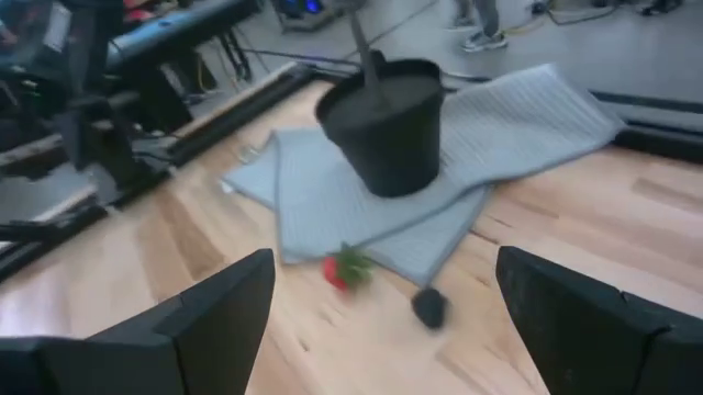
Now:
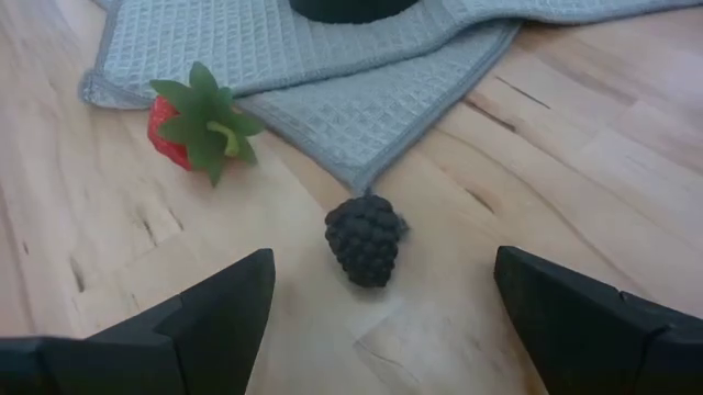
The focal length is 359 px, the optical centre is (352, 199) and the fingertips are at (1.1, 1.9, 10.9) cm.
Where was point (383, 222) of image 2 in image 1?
[435, 298]
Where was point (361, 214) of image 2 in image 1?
[426, 297]
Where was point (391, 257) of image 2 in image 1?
[442, 313]
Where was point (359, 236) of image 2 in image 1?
[426, 307]
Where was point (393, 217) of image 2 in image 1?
[440, 297]
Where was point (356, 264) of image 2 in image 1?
[427, 319]
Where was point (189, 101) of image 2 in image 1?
[342, 258]
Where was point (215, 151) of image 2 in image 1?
[354, 279]
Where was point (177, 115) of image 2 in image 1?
[338, 265]
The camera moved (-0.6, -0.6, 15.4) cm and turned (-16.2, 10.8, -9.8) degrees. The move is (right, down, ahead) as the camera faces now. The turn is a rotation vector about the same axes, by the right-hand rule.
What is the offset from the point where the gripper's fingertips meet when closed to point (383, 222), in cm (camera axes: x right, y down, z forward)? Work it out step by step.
Match in image 1: (435, 298)
Lens distortion: small
With the camera's turn undone = (435, 298) rotated by (16.2, -10.8, 9.8) degrees = (356, 200)
Shift in x = 356 − 383 = -27 px
Pixels from centre = 356 − 352 = 4 px
Depth = (focal length × move right − pixels from centre × move ahead) / shift = (359 × (-0.6) − 4 × 15.4) / (-27) = (-215.4 − 61.6) / (-27) = -277 / (-27) = 10.3 cm
Right of the camera = (x − centre x) × depth / focal length = (383 − 352) × 10.3 / 359 = 0.9 cm
Down from the camera = (y − centre y) × depth / focal length = (222 − 199) × 10.3 / 359 = 0.7 cm
Offset = (right, down, depth) − fingertips = (0.9, 0.7, 10.3) − (1.1, 1.9, 10.9) = (-0.2, -1.2, -0.6) cm
Between the fingers? maybe
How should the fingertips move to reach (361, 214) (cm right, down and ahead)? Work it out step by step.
Match in image 1: (426, 297)
Lens distortion: small
With the camera's turn undone = (426, 297) rotated by (16.2, -10.8, 9.8) degrees = (347, 197)
Shift in y = 197 − 214 = -17 px
Pixels from centre = 197 − 199 = -2 px
Depth = (focal length × move down − pixels from centre × move ahead) / shift = (359 × (-0.6) − (-2) × 15.4) / (-17) = (-215.4 − (-30.8)) / (-17) = -184.6 / (-17) = 10.9 cm
Right of the camera = (x − centre x) × depth / focal length = (361 − 352) × 10.9 / 359 = 0.3 cm
Down from the camera = (y − centre y) × depth / focal length = (214 − 199) × 10.9 / 359 = 0.5 cm
Offset = (right, down, depth) − fingertips = (0.3, 0.5, 10.9) − (1.1, 1.9, 10.9) = (-0.8, -1.4, 0.0) cm
Between the fingers? maybe
